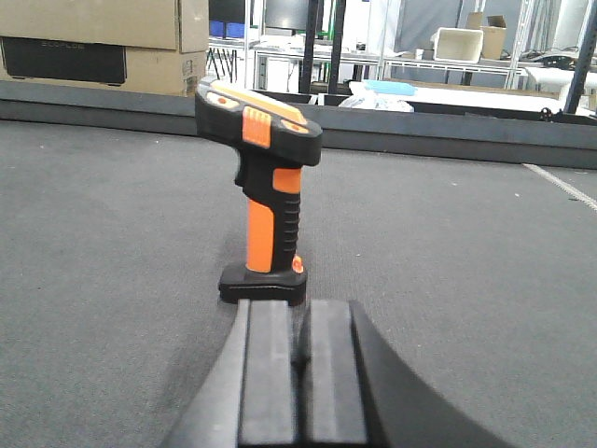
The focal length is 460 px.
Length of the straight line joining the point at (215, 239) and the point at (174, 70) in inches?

22.0 inches

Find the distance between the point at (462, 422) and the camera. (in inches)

2.9 inches

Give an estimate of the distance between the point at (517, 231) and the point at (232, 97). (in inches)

17.4 inches

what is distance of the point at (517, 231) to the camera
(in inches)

24.2 inches

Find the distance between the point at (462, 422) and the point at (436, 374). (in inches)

11.7 inches

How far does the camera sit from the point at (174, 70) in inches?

37.9 inches

